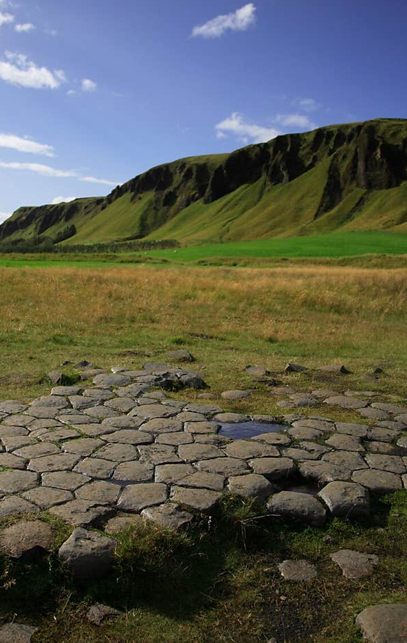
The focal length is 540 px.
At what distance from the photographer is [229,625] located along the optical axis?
10.4ft

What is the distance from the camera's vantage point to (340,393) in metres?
8.20

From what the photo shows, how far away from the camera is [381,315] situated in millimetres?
18199

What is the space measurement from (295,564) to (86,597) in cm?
145

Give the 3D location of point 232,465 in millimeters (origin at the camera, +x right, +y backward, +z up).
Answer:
(264, -5016, -1328)

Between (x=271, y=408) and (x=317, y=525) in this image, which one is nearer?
(x=317, y=525)

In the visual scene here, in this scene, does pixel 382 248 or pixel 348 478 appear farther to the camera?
pixel 382 248

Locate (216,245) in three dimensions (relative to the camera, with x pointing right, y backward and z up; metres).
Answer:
(1.57, -69.11, 9.70)

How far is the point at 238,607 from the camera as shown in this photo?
3338mm

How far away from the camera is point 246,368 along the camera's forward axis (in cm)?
972

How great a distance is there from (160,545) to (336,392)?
16.8ft

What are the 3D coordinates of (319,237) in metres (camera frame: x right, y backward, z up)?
(14.31, -67.74, 10.42)

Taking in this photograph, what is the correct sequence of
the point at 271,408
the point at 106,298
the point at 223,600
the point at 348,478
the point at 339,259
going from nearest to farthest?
the point at 223,600, the point at 348,478, the point at 271,408, the point at 106,298, the point at 339,259

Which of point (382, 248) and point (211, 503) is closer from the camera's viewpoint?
point (211, 503)

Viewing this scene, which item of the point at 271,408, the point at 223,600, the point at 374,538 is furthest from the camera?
the point at 271,408

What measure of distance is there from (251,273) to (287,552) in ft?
78.9

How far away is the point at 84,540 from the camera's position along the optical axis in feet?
11.7

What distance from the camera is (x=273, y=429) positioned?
20.5 feet

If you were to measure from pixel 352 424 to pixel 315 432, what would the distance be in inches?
24.5

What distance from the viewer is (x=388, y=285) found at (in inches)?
873

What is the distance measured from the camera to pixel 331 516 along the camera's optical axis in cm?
435

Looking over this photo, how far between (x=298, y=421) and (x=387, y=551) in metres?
2.55

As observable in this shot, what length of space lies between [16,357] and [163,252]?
2144 inches
